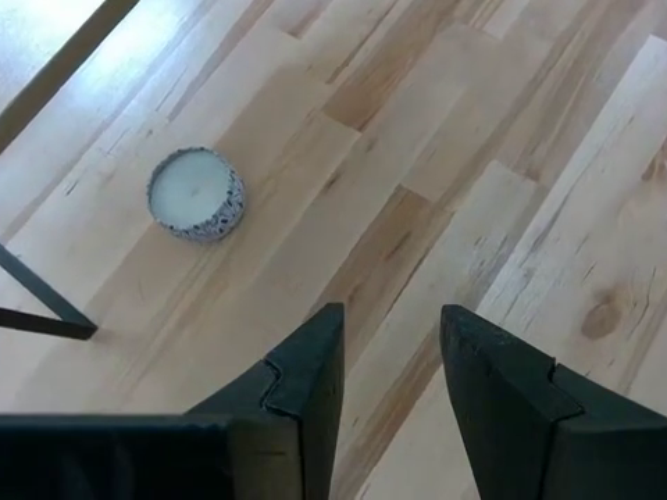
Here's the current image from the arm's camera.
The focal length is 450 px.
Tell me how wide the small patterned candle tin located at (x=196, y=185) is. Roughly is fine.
~7 centimeters

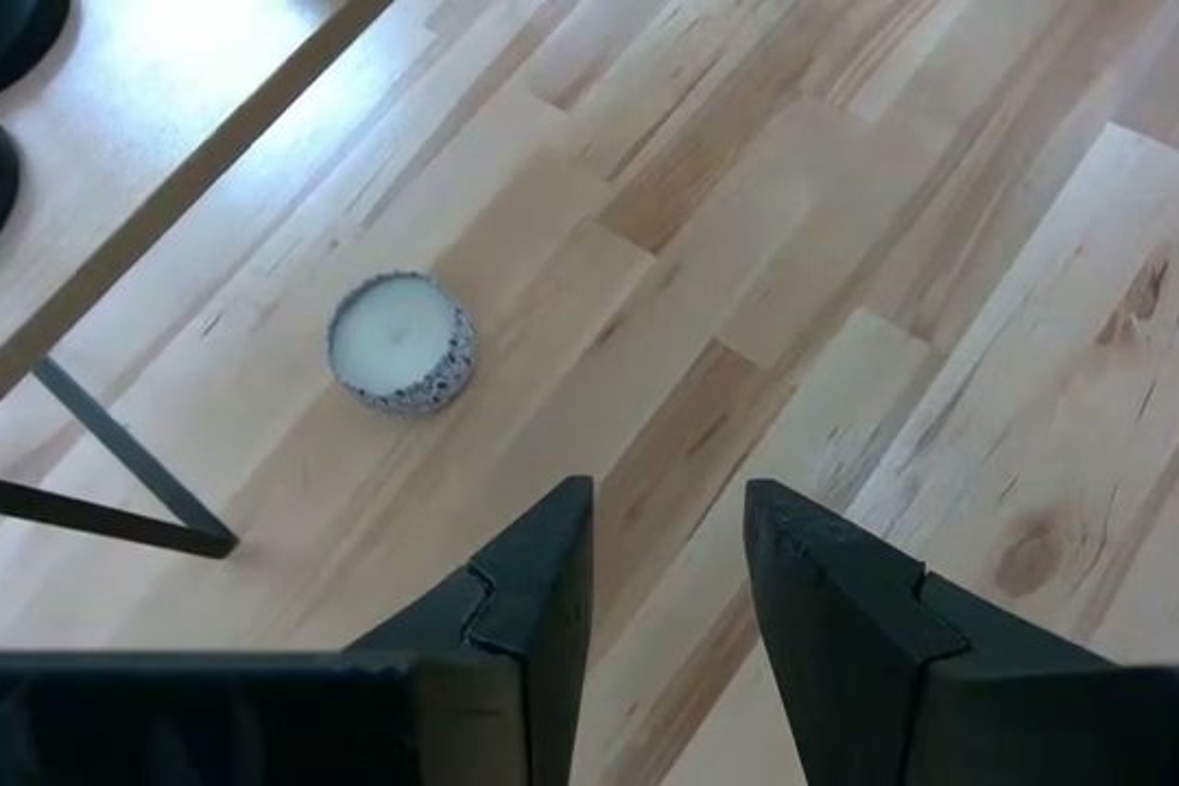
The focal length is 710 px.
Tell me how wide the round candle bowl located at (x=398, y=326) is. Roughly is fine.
~7 centimeters

